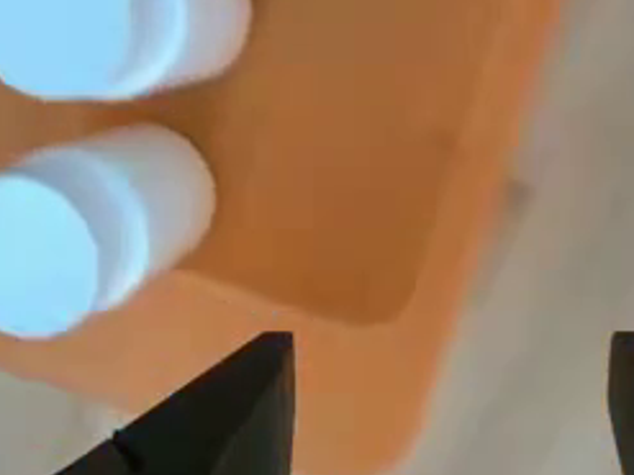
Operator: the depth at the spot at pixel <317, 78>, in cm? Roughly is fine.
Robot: 24
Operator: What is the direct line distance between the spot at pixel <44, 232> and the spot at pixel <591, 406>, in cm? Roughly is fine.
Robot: 16
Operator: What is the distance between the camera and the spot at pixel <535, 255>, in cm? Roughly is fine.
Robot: 24
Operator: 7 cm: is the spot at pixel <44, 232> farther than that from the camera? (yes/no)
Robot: Yes
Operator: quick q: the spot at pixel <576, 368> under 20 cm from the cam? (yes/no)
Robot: No
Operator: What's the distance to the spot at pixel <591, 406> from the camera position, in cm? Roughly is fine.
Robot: 25
